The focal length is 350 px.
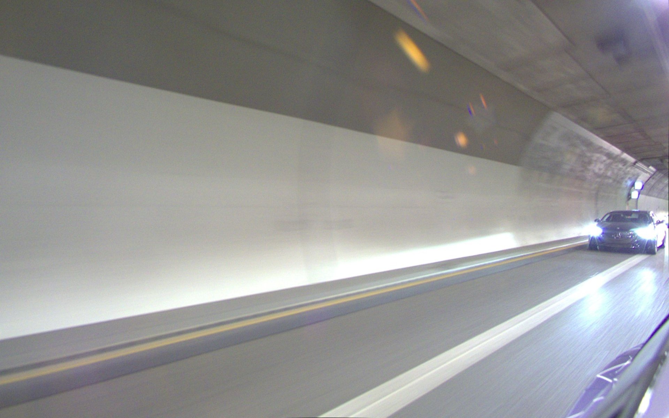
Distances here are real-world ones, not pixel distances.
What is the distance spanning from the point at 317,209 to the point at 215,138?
7.68ft

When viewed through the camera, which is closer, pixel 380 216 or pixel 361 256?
pixel 361 256

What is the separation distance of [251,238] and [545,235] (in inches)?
537

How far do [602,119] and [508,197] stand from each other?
19.6 feet

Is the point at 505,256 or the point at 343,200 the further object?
the point at 505,256

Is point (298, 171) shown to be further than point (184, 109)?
Yes

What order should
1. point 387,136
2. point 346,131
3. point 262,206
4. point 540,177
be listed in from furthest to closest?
point 540,177
point 387,136
point 346,131
point 262,206

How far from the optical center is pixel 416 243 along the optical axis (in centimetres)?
870

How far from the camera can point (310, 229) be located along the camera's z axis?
6.63 m

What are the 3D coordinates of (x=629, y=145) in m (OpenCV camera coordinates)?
(17.47, -3.33, 20.22)

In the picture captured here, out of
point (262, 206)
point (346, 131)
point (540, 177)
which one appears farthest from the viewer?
point (540, 177)

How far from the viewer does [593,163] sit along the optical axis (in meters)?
18.9

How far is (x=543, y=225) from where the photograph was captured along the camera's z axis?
1479 centimetres

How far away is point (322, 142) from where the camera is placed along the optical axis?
268 inches

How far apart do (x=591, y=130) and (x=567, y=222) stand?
4.30 metres

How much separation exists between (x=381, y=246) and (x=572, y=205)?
1525cm

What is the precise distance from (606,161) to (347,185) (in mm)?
20298

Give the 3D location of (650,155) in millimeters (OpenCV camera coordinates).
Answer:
(22432, -3322, 24213)

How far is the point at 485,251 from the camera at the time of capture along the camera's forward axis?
10.8 m

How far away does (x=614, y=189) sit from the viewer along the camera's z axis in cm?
2437

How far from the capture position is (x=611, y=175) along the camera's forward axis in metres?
22.6

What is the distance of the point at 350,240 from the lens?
7.23m

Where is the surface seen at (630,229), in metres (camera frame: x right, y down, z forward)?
(10.31, 0.81, 11.88)
